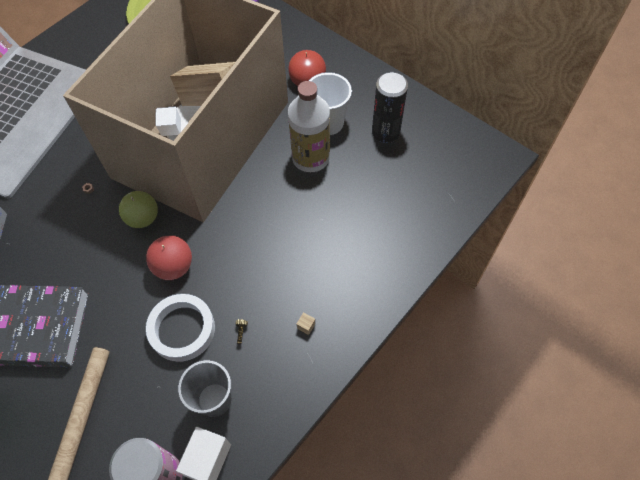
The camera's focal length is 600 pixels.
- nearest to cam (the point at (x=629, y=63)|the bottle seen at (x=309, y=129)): the bottle seen at (x=309, y=129)
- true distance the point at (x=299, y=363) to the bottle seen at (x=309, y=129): 37.3 cm
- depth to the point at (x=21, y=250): 102.3 cm
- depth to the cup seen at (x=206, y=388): 90.5 cm
